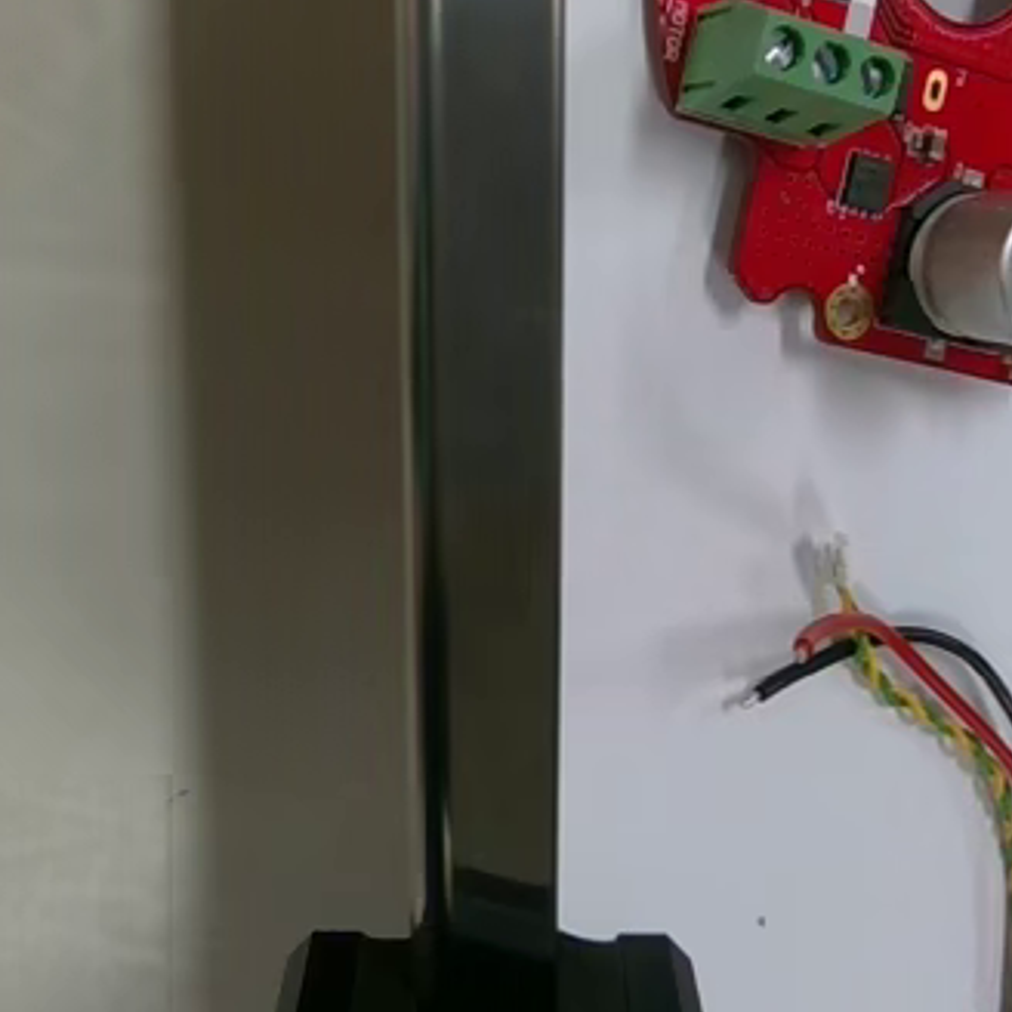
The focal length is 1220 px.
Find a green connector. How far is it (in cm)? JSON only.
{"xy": [735, 66], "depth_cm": 13.0}
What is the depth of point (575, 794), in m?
0.152
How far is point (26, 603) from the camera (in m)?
0.115
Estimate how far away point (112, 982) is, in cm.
12.5
